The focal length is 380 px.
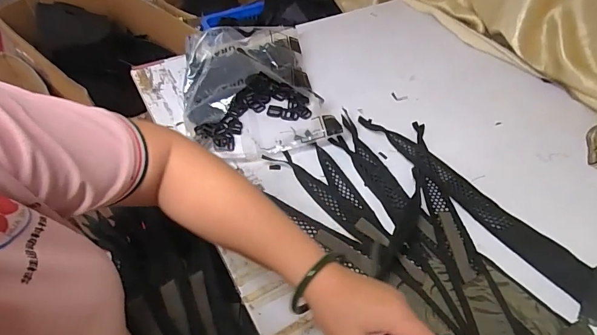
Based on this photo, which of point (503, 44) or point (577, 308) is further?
point (503, 44)

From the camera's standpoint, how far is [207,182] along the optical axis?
372 mm

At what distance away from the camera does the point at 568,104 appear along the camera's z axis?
2.644 ft

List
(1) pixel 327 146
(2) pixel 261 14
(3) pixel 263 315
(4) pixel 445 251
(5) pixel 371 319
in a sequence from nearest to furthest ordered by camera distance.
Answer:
(5) pixel 371 319 < (3) pixel 263 315 < (4) pixel 445 251 < (1) pixel 327 146 < (2) pixel 261 14

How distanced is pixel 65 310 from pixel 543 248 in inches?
24.41

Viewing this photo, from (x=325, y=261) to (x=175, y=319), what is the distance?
218 mm

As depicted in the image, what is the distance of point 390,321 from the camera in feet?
1.047

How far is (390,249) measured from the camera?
553mm

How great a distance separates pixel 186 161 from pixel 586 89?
834 mm

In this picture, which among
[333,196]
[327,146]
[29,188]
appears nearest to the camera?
[29,188]

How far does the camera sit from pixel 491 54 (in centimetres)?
90.5

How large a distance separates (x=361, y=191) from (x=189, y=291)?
30.5cm

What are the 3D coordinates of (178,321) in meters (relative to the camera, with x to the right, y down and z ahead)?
(-0.142, 0.182, 0.449)

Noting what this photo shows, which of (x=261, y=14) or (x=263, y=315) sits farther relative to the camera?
(x=261, y=14)

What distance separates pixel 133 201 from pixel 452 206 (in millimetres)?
483

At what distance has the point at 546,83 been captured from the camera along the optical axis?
2.788 ft

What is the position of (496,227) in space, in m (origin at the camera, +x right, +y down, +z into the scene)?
(0.313, 0.094, 0.598)

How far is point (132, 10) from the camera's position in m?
1.277

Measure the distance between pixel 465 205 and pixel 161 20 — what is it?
1111 mm

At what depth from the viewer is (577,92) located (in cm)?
80.7

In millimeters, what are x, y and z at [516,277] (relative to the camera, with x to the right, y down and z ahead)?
(313, 158, 545)

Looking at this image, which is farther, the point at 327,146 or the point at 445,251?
the point at 327,146

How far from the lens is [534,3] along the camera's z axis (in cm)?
82.1
